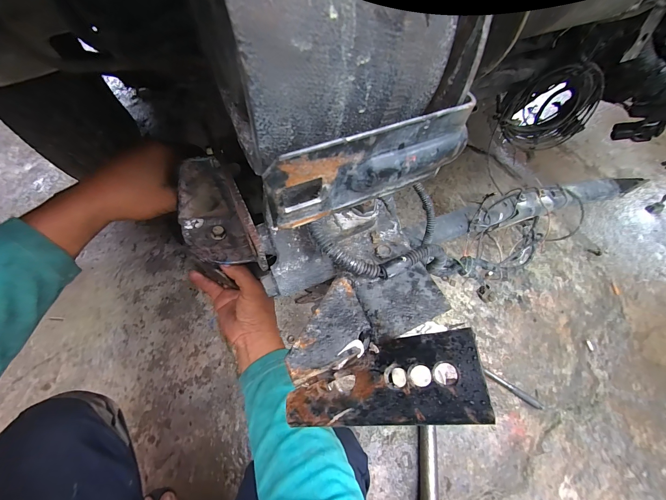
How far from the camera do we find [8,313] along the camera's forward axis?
239 mm

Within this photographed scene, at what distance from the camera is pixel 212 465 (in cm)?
59.2

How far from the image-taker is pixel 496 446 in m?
0.593

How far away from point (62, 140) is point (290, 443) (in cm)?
81.5

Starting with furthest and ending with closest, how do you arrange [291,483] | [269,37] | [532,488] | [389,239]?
[532,488] > [291,483] > [389,239] > [269,37]

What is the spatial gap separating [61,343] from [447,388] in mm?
891

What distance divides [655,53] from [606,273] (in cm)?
60.9

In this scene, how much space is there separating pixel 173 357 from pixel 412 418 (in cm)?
68.4

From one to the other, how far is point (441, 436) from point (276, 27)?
0.727 meters

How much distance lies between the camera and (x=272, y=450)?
11.91 inches

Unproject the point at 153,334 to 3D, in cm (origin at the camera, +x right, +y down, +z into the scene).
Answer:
(-44.3, 21.0, 70.8)

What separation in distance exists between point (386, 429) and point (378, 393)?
0.515 m

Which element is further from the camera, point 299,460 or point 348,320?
point 299,460

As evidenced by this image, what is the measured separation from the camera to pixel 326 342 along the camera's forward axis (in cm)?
20.3

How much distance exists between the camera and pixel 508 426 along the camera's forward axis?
0.614 metres

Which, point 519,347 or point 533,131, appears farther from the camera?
point 519,347

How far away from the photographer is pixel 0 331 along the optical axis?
23.6 cm

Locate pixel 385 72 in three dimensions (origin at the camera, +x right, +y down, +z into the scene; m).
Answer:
(0.019, -0.064, 0.103)

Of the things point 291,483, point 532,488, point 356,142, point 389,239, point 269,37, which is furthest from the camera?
point 532,488

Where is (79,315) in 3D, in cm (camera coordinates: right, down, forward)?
(-63.5, 16.4, 71.7)

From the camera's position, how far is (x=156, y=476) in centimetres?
58.1

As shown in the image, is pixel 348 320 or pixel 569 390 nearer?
pixel 348 320

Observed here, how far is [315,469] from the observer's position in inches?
11.18
